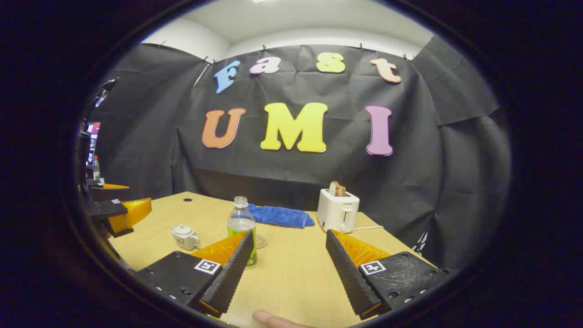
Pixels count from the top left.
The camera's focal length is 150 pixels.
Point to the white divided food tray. No white divided food tray in view, so I can't say.
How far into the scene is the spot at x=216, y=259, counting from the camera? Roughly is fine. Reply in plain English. The z-distance from the camera to the spot at x=216, y=259 is 3 inches.
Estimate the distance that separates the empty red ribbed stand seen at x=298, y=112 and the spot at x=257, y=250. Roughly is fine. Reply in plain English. I don't see any empty red ribbed stand in this image.
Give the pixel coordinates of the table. x=291, y=273
